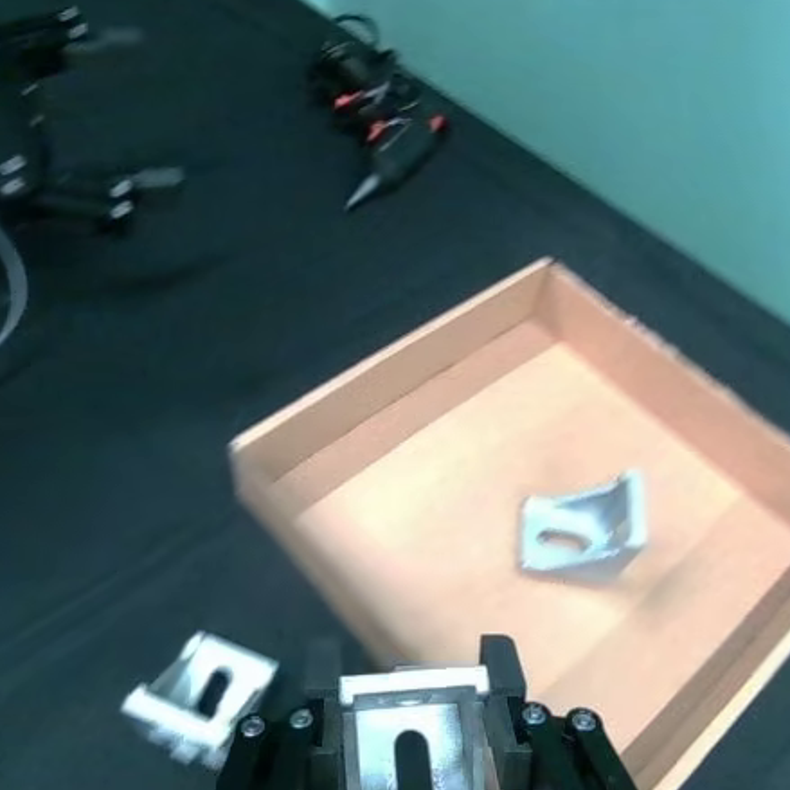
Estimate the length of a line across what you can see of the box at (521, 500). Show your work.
True span ≈ 20.2 cm
Edges: (349, 370), (764, 684)
Span in the image = sqrt((764 - 349)^2 + (684 - 370)^2) = 520 px
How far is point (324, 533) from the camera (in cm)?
31.5
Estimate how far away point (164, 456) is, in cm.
33.4
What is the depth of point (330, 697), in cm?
14.4
